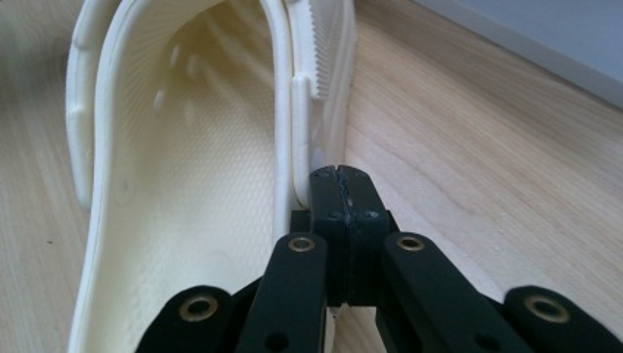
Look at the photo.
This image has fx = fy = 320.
Distance of the spot at x=379, y=275 from the lens?
a: 3.9cm
b: 7.7cm
b
What's the camera depth reading for the spot at x=528, y=150?
a: 14.9cm
b: 29.7cm
a
is the spot at x=394, y=158 closer than 30cm to the camera
a: No
b: Yes
b
How far is the spot at x=428, y=227 from me, looking through this camera?
a: 14.4cm
b: 28.1cm
a
Tell me the distance from the viewpoint to the spot at x=55, y=34.
a: 27.8cm
b: 10.9cm
c: 6.8cm
d: 17.4cm
a
Depth check: which is nearer the camera, the spot at x=276, y=261 or the spot at x=58, y=21?
a: the spot at x=276, y=261
b: the spot at x=58, y=21
a
